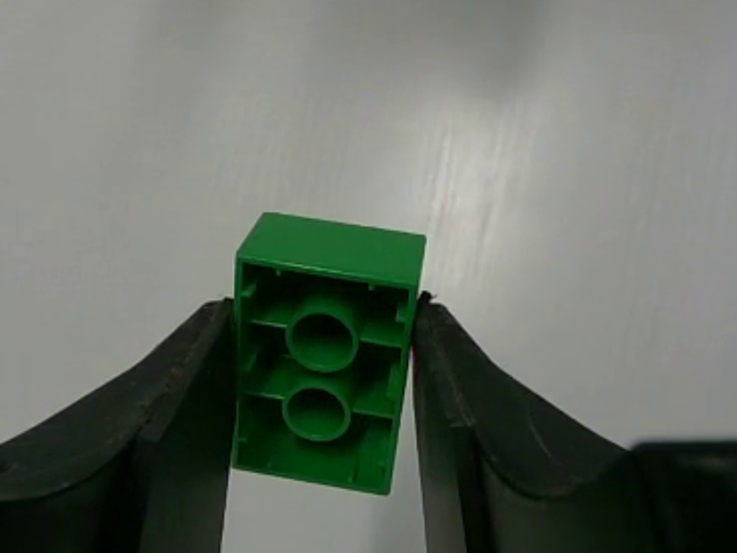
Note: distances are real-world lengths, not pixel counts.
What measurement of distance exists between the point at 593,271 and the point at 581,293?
0.036ft

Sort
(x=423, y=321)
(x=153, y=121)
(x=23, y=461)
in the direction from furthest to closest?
(x=153, y=121) > (x=423, y=321) > (x=23, y=461)

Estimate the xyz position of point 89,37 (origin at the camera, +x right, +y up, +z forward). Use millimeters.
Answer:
(-143, 123, 392)

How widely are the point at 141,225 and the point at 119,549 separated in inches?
12.27

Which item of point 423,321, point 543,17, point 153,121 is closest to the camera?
point 423,321

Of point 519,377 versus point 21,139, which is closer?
point 519,377

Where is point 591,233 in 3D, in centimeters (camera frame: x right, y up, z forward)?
(9.6, 1.9, 33.9)

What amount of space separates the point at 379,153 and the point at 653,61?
0.424 feet

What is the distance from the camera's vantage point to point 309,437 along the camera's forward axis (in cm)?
14.1

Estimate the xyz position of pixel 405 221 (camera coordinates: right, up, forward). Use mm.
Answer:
(17, 25, 352)

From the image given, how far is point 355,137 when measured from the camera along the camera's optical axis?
1.186 ft

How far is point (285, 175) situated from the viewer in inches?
14.34

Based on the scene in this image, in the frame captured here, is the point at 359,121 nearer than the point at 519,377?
No

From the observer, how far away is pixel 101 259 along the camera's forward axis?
373mm

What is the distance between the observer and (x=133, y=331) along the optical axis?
365 mm

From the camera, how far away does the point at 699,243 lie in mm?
331

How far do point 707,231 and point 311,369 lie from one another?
24.9 cm

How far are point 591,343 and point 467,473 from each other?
267mm

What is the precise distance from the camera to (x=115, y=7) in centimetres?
39.3

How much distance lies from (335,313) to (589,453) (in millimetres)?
61

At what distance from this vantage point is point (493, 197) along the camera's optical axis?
1.139 feet

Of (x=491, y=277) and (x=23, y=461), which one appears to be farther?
(x=491, y=277)

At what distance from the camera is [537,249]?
34.1 centimetres
